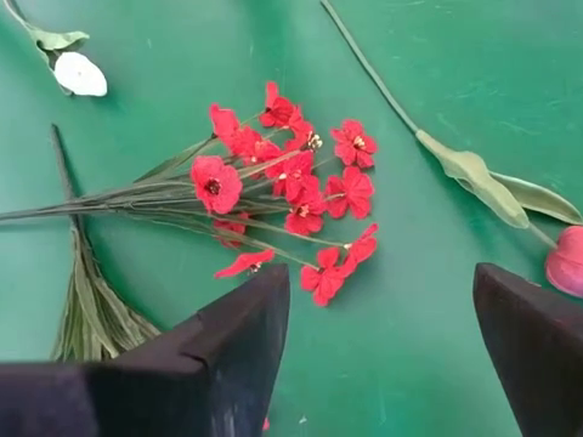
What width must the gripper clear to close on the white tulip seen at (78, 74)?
2.8cm.

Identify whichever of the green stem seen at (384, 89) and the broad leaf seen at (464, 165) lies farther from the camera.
The green stem.

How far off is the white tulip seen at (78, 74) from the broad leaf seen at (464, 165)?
31.5cm.

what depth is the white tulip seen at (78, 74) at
32.1cm.

